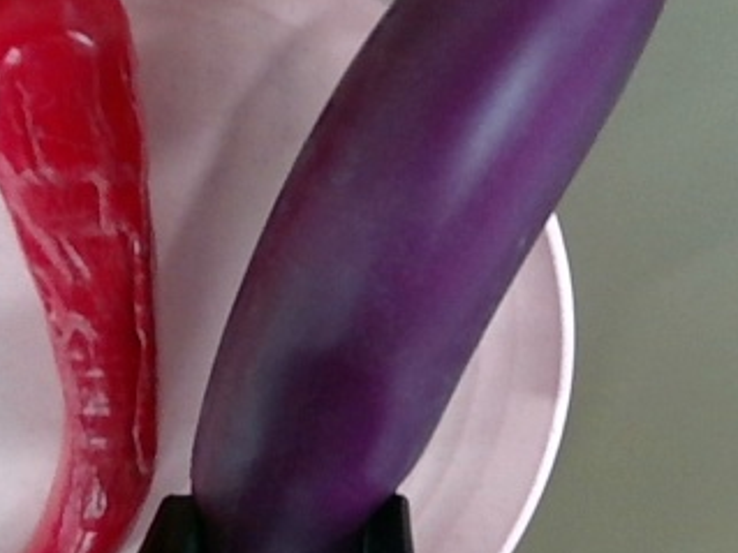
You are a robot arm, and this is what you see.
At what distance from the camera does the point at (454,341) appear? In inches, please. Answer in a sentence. The camera sees the point at (454,341) at a depth of 5.5 in.
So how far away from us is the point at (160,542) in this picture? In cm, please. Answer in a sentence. Measured from the camera, the point at (160,542) is 14.4 cm away.
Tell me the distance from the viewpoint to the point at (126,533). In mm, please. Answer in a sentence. Relative to the camera, the point at (126,533) sits at a depth of 194 mm.
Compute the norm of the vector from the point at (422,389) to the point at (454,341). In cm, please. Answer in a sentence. The distance separating the point at (422,389) and the point at (454,341) is roughly 0.9 cm.
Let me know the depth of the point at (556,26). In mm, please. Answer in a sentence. The range from the camera to the point at (556,26) is 122 mm.
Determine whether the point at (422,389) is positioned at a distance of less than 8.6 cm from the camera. Nope.
